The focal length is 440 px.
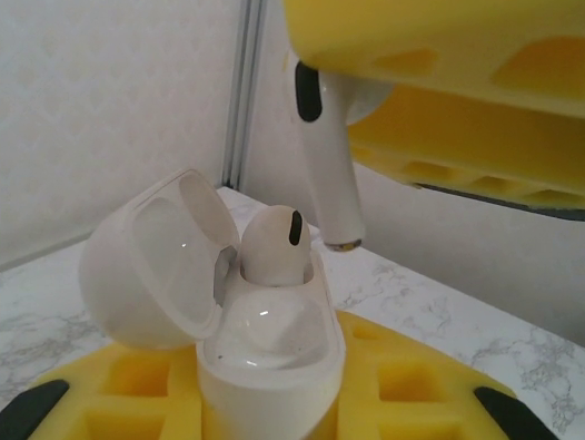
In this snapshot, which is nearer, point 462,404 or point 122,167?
point 462,404

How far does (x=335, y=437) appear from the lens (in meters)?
0.062

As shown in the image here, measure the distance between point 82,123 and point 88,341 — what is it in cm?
29.7

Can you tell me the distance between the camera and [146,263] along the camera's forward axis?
60 millimetres

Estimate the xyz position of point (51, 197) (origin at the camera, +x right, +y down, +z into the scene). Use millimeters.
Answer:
(-332, -31, 578)

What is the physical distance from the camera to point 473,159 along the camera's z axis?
0.244 ft

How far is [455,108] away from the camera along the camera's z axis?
2.94 inches

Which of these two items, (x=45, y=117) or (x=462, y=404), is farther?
(x=45, y=117)

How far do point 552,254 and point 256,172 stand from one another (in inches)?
21.09

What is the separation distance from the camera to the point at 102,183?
25.40 inches

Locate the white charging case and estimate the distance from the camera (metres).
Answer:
(268,349), 0.062 metres

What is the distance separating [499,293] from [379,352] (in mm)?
721

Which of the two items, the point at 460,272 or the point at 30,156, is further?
the point at 460,272

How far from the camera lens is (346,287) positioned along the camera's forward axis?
62.8 cm

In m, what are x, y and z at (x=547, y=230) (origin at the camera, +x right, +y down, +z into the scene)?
(0.369, 0.014, 0.652)

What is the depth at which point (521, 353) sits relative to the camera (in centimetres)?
56.8

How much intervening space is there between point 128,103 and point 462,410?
65.5 cm

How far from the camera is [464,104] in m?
0.075
